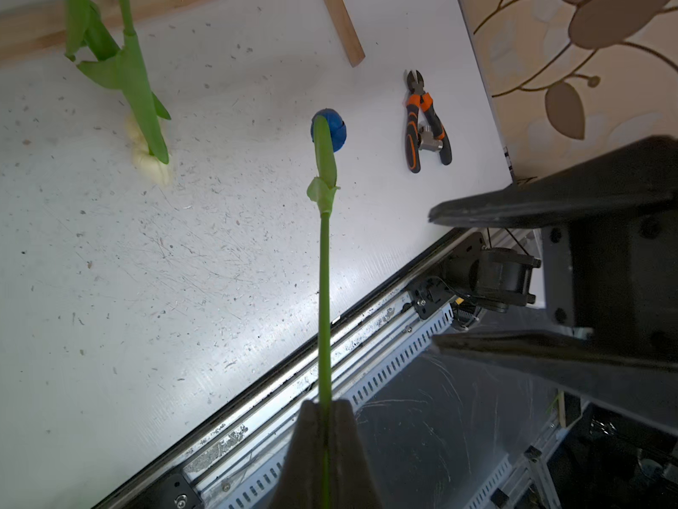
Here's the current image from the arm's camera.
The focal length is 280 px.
| point <53, 72> camera distance | 28.8 cm. |
| depth at point <191, 401> | 36.0 cm. |
| nearest pick (point <550, 101>, point <132, 125>) | Point <132, 125>. |
| depth to point <60, 50> | 29.0 cm. |
| lens-to-point <626, 76> distance | 47.8 cm. |
| point <32, 127> depth value | 28.2 cm. |
